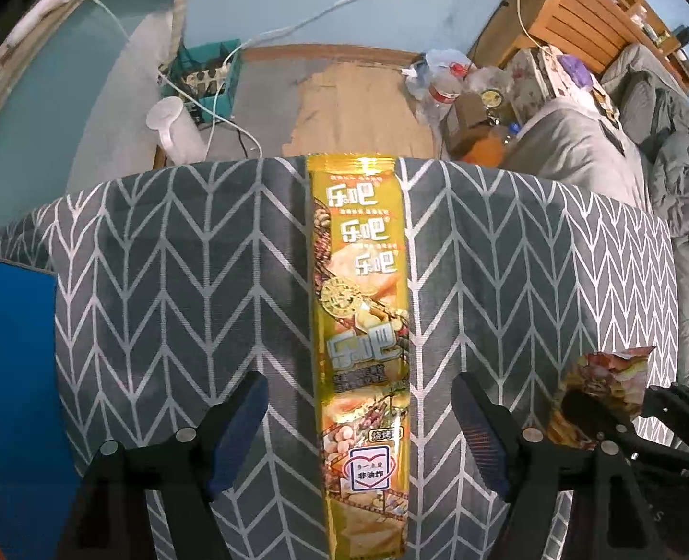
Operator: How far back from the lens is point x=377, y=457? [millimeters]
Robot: It's 108 mm away.
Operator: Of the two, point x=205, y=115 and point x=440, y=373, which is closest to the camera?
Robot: Point x=440, y=373 is closer to the camera.
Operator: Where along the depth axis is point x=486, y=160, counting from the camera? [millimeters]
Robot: 815 mm, roughly.
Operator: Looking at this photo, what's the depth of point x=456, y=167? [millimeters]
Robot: 166 mm, roughly.
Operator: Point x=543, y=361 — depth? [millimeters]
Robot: Maybe 157 mm.
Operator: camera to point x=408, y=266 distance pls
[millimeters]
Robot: Looks like 153 mm.
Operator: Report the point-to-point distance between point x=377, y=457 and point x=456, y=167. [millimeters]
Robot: The distance is about 167 mm.
